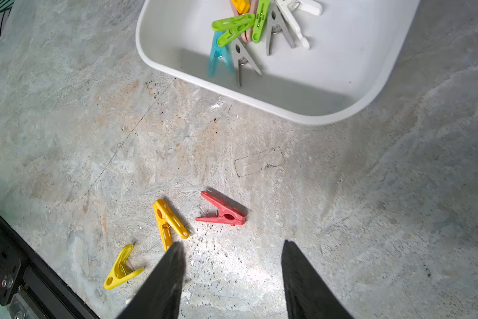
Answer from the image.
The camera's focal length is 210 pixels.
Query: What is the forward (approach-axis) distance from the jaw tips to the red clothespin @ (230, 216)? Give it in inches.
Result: around 4.0 inches
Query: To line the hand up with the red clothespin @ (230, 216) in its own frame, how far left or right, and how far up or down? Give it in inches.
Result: right by 0.1 inches / down by 3.3 inches
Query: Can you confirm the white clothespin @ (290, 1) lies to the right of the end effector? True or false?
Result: true
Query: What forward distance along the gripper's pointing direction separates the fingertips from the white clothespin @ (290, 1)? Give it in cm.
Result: around 21.4 centimetres
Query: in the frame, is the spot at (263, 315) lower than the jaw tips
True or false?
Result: true
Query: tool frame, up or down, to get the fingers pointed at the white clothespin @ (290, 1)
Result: up
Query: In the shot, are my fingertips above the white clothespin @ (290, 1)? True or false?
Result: false
